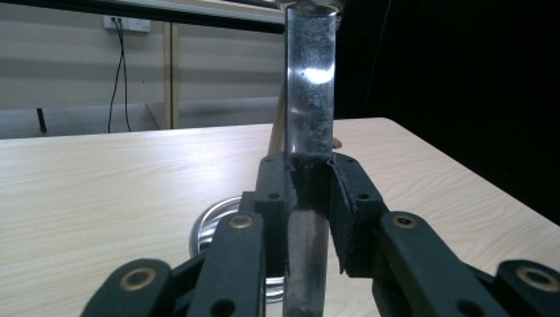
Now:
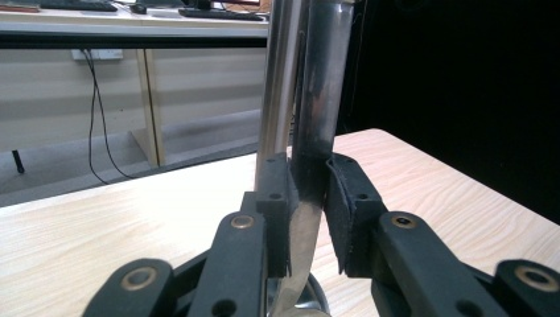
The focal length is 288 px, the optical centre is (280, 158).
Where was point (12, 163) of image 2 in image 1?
[36, 121]
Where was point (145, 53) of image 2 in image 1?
[172, 29]
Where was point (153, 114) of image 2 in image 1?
[172, 89]
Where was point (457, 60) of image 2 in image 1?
[474, 65]
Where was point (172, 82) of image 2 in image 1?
[193, 60]
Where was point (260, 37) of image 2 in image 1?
[281, 24]
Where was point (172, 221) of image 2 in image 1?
[190, 166]
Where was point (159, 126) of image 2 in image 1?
[176, 101]
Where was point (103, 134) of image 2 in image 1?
[124, 102]
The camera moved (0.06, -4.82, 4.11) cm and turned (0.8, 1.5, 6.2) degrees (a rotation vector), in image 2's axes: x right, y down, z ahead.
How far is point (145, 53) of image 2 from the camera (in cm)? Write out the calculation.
In image 1: (172, 29)
Lens distortion: small
With the camera's turn undone = (172, 29) rotated by (-0.8, -1.5, -6.2) degrees = (151, 45)
Parallax in y = 45 − 53 = -8 px, too small to triangulate
Depth by eye ≈ 120.9 cm
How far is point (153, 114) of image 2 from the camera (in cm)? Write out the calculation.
In image 1: (172, 89)
Lens distortion: small
With the camera's turn undone = (172, 89) rotated by (-0.8, -1.5, -6.2) degrees = (157, 105)
Parallax in y = 105 − 114 = -9 px, too small to triangulate
Depth by eye ≈ 136.2 cm
